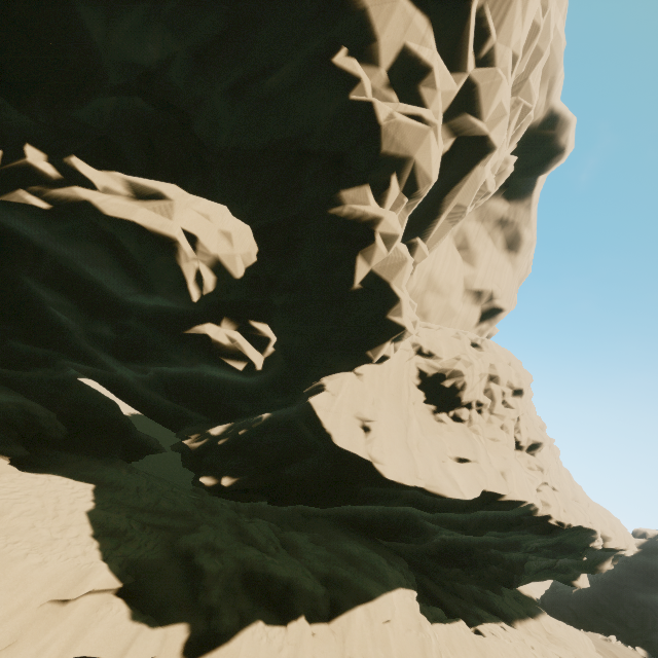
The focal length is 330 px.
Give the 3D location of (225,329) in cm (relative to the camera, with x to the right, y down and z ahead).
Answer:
(-392, 2, 1249)

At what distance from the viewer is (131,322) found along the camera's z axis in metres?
13.0

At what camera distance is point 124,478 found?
561 inches

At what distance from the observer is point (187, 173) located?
40.3 feet

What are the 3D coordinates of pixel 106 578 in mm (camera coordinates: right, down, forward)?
(-6073, 6803, 8977)

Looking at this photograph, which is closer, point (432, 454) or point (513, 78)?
point (432, 454)

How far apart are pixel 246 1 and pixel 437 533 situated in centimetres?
2597

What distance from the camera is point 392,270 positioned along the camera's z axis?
551 inches

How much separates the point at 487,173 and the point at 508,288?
14083 mm

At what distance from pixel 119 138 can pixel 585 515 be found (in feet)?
87.2

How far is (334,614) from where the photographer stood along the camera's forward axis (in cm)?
1143

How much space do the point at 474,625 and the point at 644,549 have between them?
59.0 m

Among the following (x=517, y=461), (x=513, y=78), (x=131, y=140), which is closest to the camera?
(x=131, y=140)

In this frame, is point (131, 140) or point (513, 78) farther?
point (513, 78)

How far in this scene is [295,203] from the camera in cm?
1277

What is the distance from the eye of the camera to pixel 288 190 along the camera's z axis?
1259 centimetres

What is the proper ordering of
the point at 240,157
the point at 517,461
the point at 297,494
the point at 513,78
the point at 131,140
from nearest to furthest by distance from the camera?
the point at 297,494 < the point at 131,140 < the point at 240,157 < the point at 517,461 < the point at 513,78

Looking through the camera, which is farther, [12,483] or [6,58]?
[6,58]

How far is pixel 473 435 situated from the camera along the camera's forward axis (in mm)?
14531

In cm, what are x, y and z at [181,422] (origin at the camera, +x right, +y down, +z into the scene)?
(-774, 488, 1727)

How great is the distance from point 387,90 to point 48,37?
12.7 metres

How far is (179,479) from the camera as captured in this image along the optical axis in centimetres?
5000

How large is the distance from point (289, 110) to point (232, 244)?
236 inches
